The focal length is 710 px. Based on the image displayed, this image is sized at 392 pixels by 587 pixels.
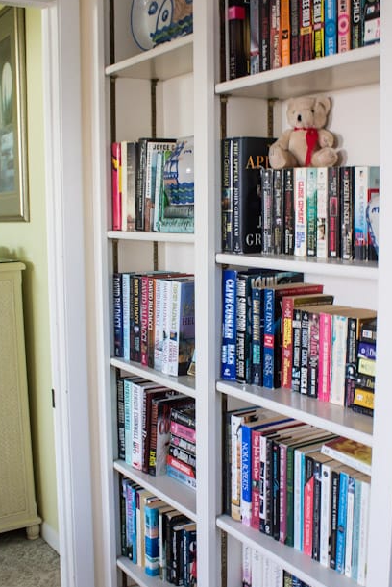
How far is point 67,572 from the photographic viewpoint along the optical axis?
7.07 feet

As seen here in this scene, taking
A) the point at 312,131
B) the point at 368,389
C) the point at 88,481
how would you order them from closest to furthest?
the point at 368,389 < the point at 312,131 < the point at 88,481

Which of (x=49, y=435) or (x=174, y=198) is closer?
(x=174, y=198)

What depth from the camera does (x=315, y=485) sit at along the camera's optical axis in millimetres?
1394

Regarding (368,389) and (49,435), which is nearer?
(368,389)

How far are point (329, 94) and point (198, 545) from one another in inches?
42.3

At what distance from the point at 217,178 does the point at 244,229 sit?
13cm

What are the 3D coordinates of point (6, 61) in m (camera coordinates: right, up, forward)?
(-0.85, 1.04, 3.17)

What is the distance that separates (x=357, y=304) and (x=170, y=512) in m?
0.83

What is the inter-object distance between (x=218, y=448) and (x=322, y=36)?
0.91 m

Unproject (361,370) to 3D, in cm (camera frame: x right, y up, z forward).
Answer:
(30, -14, 129)

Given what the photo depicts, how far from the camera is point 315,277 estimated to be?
5.31ft

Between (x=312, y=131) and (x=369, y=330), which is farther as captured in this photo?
(x=312, y=131)

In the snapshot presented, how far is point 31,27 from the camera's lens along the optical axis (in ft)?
9.58

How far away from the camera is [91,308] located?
2.07 m

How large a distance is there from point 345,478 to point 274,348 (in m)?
0.30

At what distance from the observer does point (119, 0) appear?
197cm

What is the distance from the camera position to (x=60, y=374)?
209 centimetres

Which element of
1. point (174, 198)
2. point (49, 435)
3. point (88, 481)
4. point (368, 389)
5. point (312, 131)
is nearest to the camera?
point (368, 389)

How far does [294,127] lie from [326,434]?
67cm

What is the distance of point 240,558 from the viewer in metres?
1.68

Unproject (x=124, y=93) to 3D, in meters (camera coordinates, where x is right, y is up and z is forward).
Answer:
(-0.20, 0.56, 2.00)

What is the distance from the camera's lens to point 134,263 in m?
2.07
